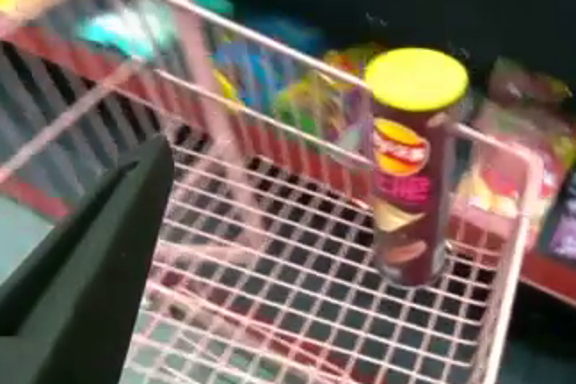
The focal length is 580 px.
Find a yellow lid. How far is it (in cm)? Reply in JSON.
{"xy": [416, 77], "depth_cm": 41.3}
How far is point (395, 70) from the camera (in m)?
0.42
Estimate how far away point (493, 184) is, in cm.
73.2
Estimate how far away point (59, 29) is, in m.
0.90
